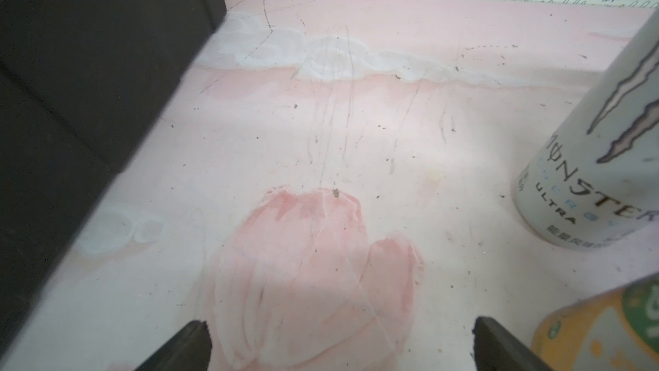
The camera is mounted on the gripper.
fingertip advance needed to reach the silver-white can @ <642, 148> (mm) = 35
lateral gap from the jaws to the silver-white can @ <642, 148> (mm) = right: 114
